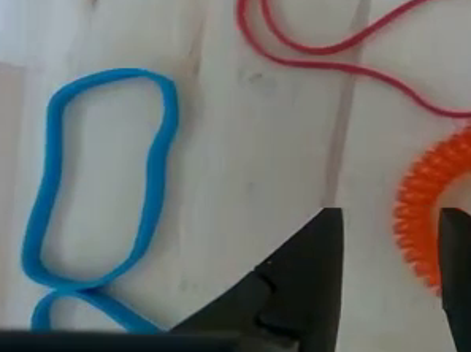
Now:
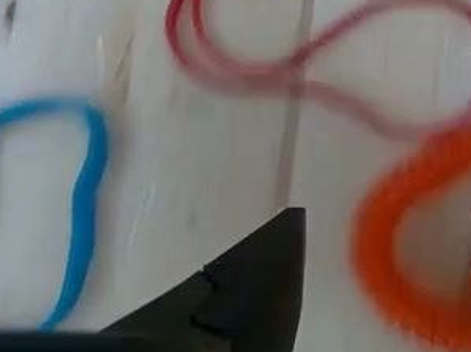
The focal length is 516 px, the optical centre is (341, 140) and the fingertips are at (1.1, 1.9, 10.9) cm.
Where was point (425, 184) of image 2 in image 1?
[465, 166]
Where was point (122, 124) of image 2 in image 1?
[193, 95]
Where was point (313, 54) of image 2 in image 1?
[369, 39]
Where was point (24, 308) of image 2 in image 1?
[101, 253]
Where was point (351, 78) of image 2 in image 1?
[402, 63]
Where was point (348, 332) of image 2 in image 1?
[388, 296]
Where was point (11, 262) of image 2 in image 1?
[91, 214]
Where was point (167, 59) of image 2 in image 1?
[235, 38]
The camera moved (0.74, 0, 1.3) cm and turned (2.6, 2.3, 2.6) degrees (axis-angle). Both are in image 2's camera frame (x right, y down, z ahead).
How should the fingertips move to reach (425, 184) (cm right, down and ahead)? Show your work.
Match in image 1: (465, 166)
Lens distortion: small
Without the rotation = (465, 166) rotated by (-2.6, -2.3, -2.6) degrees = (445, 184)
Shift in x = 445 - 425 = 20 px
Pixels from centre = 445 - 341 = 104 px
Depth = (focal length × move right - pixels from centre × move ahead) / shift = (516 × 0.74 - 104 × 1.3) / 20 = (381.84 - 135.2) / 20 = 246.64 / 20 = 12.3 cm
Right of the camera = (x - centre x) × depth / focal length = (425 - 341) × 12.3 / 516 = 2.0 cm
Down from the camera = (y - centre y) × depth / focal length = (184 - 140) × 12.3 / 516 = 1.0 cm
Offset = (right, down, depth) - fingertips = (2.0, 1.0, 12.3) - (1.1, 1.9, 10.9) = (0.9, -0.9, 1.4) cm
Would closing now pinch that exact spot? no
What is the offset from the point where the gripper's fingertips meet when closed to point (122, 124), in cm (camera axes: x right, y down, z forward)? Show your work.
Match in image 1: (193, 95)
Lens distortion: small
Without the rotation = (193, 95) rotated by (-2.6, -2.3, -2.6) degrees = (169, 125)
Shift in x = 169 - 122 = 47 px
Pixels from centre = 169 - 341 = -172 px
Depth = (focal length × move right - pixels from centre × move ahead) / shift = (516 × 0.74 - (-172) × 1.3) / 47 = (381.84 - (-223.6)) / 47 = 605.44 / 47 = 12.9 cm
Right of the camera = (x - centre x) × depth / focal length = (122 - 341) × 12.9 / 516 = -5.5 cm
Down from the camera = (y - centre y) × depth / focal length = (124 - 140) × 12.9 / 516 = -0.4 cm
Offset = (right, down, depth) - fingertips = (-5.5, -0.4, 12.9) - (1.1, 1.9, 10.9) = (-6.6, -2.3, 2.0) cm
Would closing now pinch that exact spot? no
